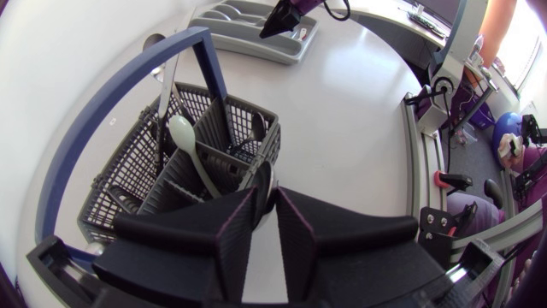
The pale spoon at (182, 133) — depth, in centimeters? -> 16.8 cm
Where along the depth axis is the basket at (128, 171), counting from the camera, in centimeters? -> 18.2 cm
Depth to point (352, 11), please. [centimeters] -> 75.2 cm
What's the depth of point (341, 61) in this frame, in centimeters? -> 45.6 cm
